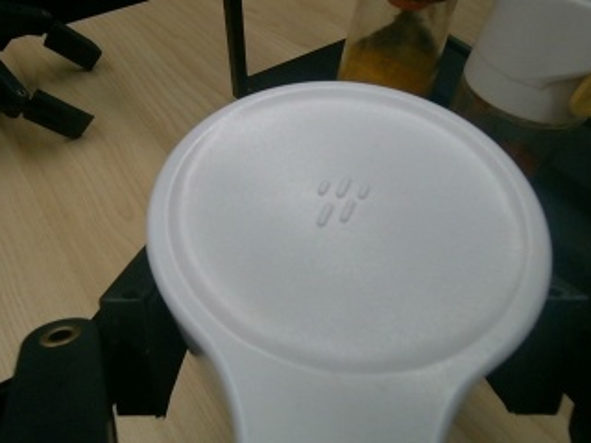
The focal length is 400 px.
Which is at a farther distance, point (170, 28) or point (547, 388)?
point (170, 28)

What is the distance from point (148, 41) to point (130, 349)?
38.2cm

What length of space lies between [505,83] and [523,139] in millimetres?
29

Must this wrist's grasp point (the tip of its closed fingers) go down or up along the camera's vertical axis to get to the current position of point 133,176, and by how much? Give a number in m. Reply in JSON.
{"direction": "up", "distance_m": 0.040}

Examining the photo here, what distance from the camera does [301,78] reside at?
1.080ft

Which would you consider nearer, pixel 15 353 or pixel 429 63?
pixel 15 353

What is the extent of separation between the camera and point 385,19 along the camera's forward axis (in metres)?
0.220

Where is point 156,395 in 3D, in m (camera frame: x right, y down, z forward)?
(-0.028, 0.035, 0.078)

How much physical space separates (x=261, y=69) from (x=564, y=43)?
0.258 m

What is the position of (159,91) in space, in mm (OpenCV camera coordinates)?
(-115, -110, 335)

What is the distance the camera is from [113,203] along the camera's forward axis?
0.259 metres

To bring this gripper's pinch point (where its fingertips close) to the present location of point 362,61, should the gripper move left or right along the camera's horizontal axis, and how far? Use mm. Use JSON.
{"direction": "right", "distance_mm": 36}

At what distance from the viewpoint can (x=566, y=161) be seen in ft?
0.940

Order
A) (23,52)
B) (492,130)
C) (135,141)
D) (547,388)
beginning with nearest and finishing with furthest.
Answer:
(547,388) → (492,130) → (135,141) → (23,52)

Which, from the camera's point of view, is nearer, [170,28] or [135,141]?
[135,141]

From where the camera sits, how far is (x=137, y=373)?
7.6 cm

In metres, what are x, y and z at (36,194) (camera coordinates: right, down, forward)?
(-0.174, -0.018, 0.260)

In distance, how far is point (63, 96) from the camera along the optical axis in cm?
32.4

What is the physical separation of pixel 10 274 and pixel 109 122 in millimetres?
138

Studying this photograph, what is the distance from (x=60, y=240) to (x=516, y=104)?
25.6cm

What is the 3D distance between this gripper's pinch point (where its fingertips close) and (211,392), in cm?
11.8

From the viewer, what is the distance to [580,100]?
6.17 inches

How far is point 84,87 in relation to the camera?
333mm

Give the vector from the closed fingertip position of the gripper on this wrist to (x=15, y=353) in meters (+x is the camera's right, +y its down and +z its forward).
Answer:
(-0.147, 0.059, 0.084)

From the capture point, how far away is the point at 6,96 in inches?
9.64

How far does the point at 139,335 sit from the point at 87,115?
259 mm

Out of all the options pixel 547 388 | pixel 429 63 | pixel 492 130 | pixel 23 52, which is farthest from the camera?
pixel 23 52
